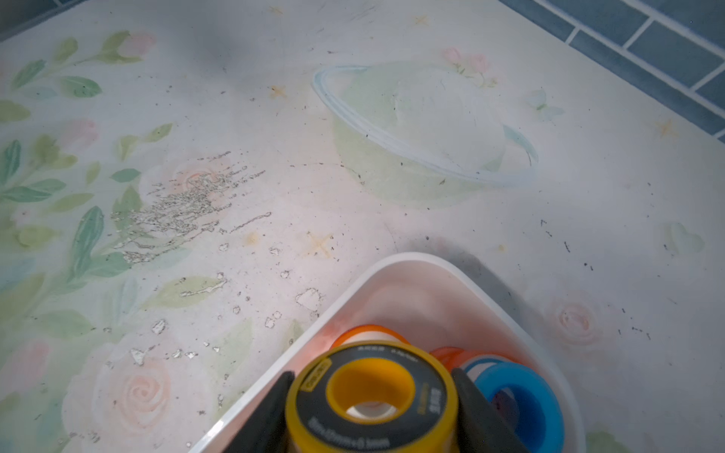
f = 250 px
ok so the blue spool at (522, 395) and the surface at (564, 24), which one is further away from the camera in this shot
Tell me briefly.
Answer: The surface at (564, 24), by depth.
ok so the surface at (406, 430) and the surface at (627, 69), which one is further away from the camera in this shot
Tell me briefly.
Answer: The surface at (627, 69), by depth.
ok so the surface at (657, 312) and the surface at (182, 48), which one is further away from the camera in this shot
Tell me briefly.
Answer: The surface at (182, 48), by depth.
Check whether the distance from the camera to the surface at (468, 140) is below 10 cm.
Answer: no
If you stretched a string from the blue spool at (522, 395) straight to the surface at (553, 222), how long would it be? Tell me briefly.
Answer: Close to 18.6 cm.
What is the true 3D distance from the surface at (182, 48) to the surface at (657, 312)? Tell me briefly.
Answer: Straight line: 60.6 cm.
